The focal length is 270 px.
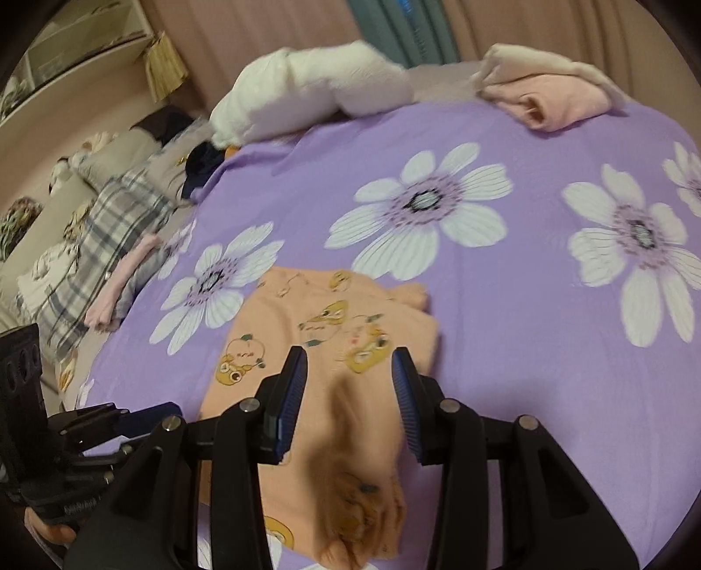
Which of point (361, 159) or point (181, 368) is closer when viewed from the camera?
point (181, 368)

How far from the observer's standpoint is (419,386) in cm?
9.4

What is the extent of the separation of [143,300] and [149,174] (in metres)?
0.63

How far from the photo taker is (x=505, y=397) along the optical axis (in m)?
0.15

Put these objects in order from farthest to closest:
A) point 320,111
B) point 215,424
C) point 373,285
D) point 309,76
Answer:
point 320,111, point 309,76, point 373,285, point 215,424

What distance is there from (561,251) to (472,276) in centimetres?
9.9

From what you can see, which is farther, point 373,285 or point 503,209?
point 503,209

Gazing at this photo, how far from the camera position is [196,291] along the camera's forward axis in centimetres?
38.5

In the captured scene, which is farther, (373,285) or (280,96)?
(280,96)

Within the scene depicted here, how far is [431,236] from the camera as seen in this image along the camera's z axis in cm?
27.9

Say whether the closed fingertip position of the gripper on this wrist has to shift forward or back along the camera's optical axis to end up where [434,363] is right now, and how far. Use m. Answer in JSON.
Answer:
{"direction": "forward", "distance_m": 0.059}

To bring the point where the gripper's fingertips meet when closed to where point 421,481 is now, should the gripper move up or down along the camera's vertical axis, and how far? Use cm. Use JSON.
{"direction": "down", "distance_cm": 8.5}

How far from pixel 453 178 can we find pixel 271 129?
0.40 meters

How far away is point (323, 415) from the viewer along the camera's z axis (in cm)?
15.2

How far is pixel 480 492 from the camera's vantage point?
0.04 metres

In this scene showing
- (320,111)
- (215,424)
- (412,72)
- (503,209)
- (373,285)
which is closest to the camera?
(215,424)

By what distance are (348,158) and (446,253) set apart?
293 mm

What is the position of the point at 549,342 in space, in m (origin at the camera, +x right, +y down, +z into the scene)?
(0.147, 0.042, 0.157)

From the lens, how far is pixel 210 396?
198mm

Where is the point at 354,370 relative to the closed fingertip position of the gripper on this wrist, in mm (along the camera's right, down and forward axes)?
(1, 18, 41)

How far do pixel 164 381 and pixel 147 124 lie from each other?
1440 mm

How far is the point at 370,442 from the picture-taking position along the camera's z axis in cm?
13.4

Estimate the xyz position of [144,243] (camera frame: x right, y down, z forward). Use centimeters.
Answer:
(-50.1, -10.6, 50.5)

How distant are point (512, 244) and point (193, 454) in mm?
285

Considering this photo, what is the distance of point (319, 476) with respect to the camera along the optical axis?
0.13 meters

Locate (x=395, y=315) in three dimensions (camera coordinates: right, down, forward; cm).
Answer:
(3.3, 2.1, 19.3)

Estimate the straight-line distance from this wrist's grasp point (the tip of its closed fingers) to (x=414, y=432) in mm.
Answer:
57
